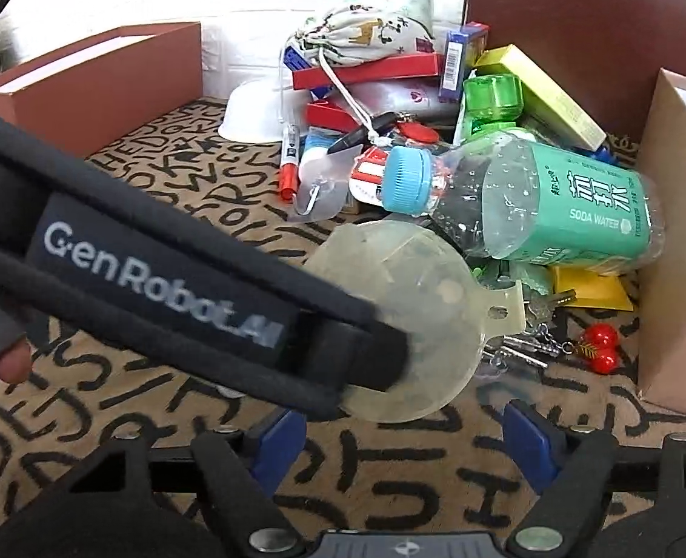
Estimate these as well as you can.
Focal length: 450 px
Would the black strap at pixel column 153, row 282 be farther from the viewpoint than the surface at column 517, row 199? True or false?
false
